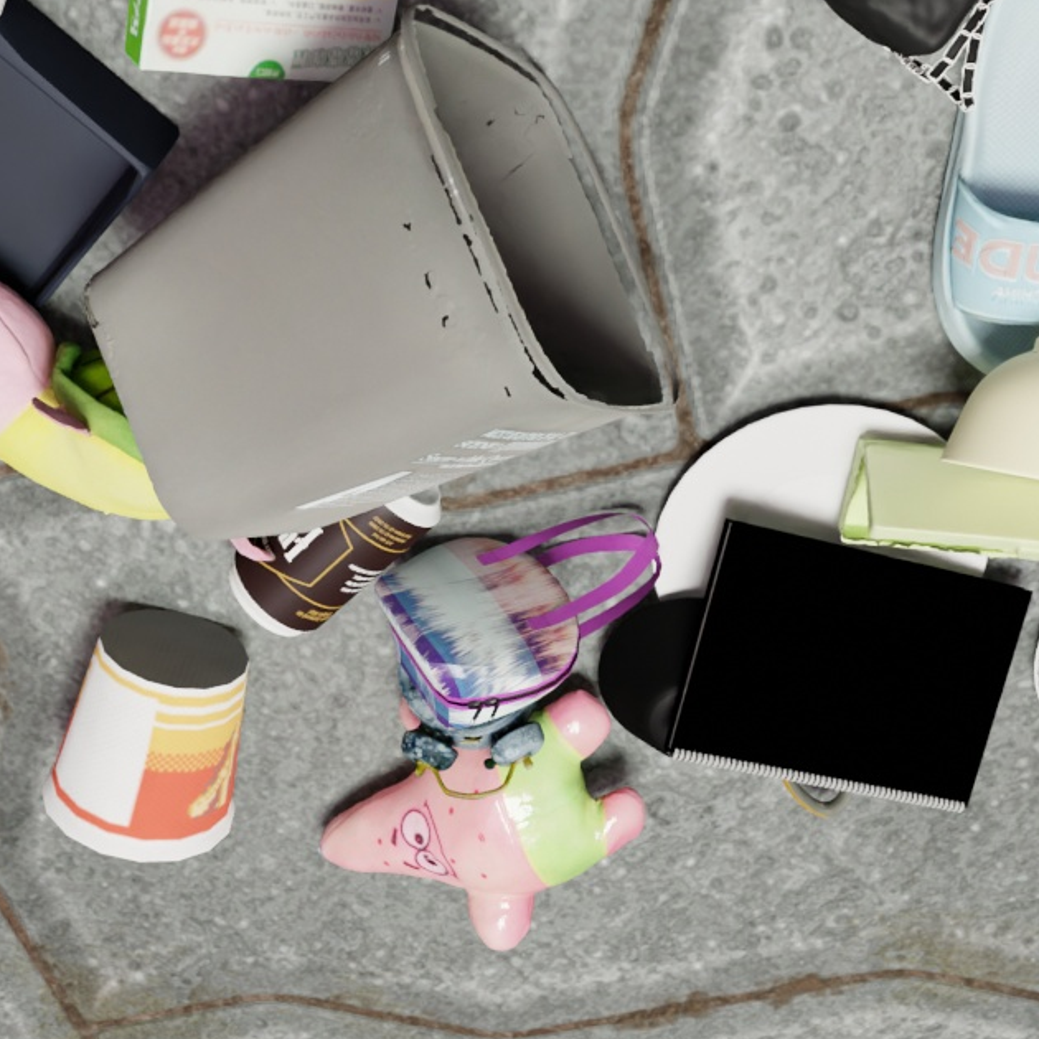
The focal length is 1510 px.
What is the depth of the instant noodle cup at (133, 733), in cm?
97.8
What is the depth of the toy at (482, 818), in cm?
102.9
